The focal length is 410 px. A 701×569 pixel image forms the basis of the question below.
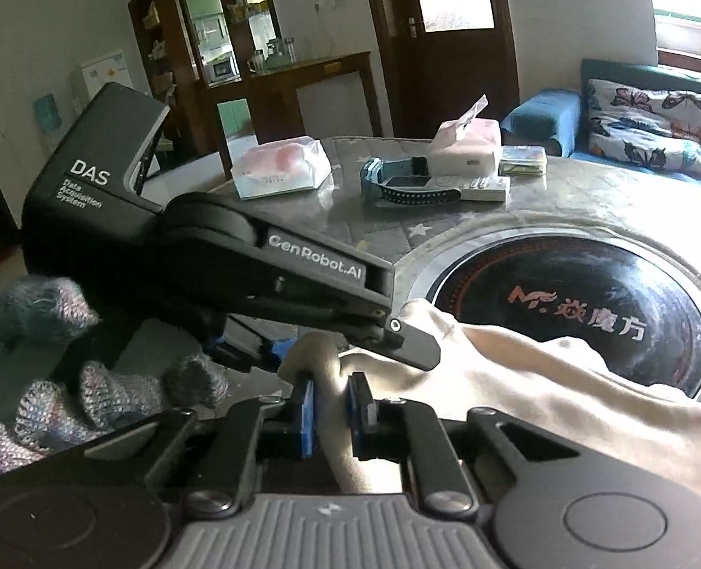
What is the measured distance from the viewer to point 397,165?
1.675ft

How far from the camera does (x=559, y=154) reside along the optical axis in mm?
1161

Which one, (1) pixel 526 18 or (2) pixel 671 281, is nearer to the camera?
(2) pixel 671 281

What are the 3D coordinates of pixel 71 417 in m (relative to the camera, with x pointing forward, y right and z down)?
(0.103, -0.088, 0.043)

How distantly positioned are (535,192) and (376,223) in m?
0.200

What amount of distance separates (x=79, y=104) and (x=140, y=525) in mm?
4544

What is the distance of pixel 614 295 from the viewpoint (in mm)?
279

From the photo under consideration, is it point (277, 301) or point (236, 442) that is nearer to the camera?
point (236, 442)

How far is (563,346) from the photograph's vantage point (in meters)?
0.240

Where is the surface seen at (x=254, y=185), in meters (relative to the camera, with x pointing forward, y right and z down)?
(0.561, -0.137, -0.142)

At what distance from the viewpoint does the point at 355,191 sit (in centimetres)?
53.0

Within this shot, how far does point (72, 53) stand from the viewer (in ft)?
9.832

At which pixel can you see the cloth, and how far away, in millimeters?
(577, 398), 185 millimeters

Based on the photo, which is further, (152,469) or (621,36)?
(621,36)

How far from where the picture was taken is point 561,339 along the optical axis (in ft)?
0.806

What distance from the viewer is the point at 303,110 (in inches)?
102.95

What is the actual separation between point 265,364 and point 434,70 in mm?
2554

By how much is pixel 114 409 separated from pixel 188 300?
0.049 metres
